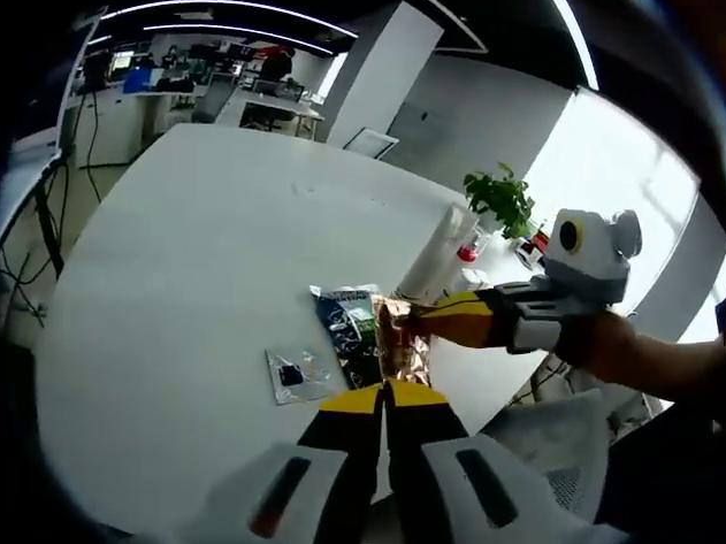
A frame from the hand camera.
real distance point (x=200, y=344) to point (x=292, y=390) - 11.0 cm
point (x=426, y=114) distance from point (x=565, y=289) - 360.7 cm
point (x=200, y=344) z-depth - 20.7 cm
